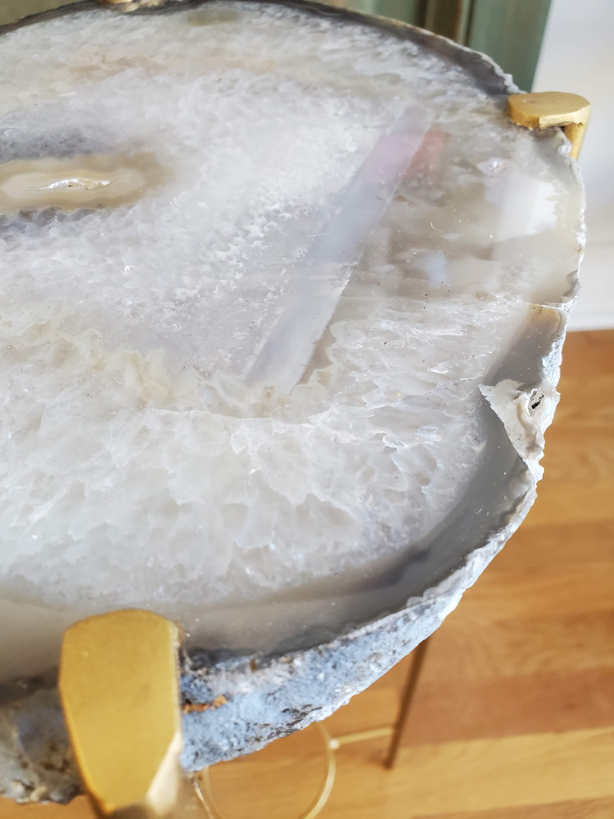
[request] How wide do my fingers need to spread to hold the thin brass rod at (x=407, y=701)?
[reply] 1.2 cm
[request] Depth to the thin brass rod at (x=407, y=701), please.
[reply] 119.0 cm
